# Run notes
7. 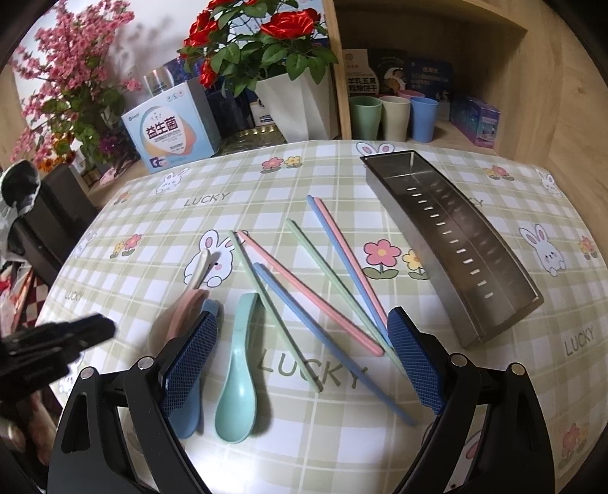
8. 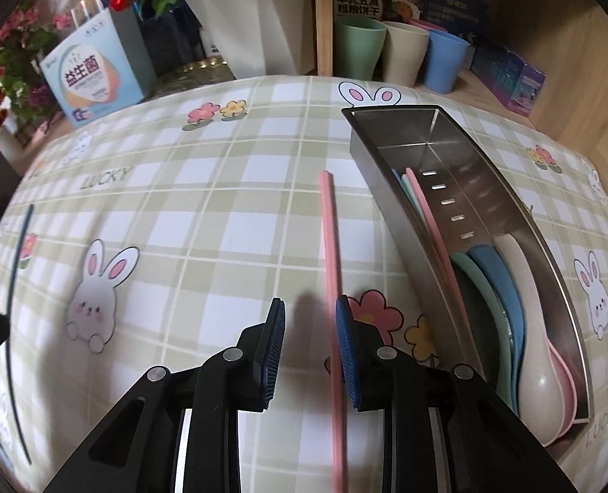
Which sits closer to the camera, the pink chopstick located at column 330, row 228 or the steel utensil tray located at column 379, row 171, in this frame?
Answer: The steel utensil tray
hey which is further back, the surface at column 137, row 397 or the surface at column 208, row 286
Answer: The surface at column 208, row 286
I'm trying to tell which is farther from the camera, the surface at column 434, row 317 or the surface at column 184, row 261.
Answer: The surface at column 184, row 261
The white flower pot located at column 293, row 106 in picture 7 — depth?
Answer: 39.6 centimetres
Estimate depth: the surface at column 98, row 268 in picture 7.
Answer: 32.7 centimetres
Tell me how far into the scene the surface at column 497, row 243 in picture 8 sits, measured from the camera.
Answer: 13.3 centimetres
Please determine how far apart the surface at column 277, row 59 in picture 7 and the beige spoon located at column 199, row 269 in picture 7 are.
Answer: 34.4 centimetres
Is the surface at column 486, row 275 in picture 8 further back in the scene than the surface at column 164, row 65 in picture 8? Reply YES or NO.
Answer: NO
